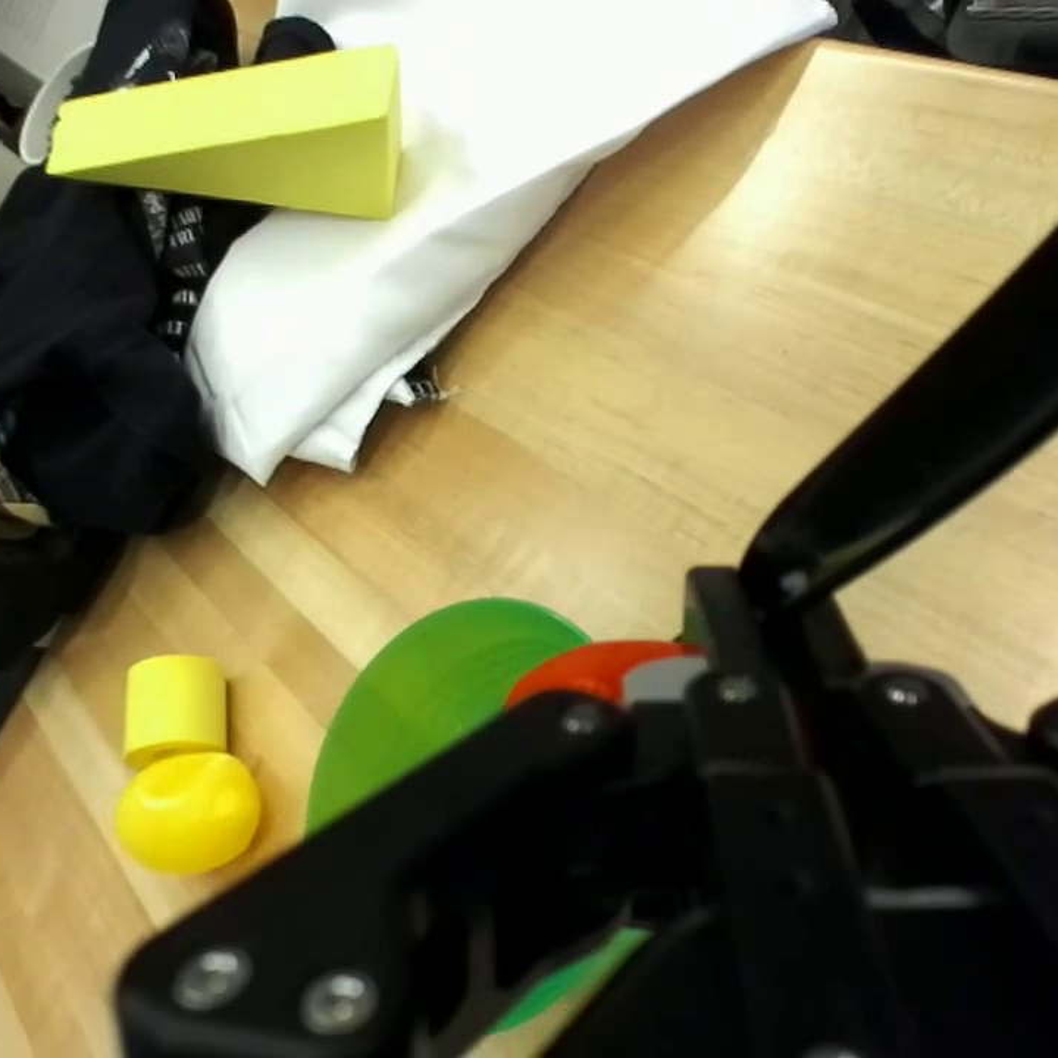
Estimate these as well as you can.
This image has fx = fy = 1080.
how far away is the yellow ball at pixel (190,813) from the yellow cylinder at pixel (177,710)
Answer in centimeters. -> 4.8cm
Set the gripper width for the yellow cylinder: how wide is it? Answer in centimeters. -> 3.8cm
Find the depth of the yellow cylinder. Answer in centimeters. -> 41.4cm
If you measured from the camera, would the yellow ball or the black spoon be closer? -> the black spoon
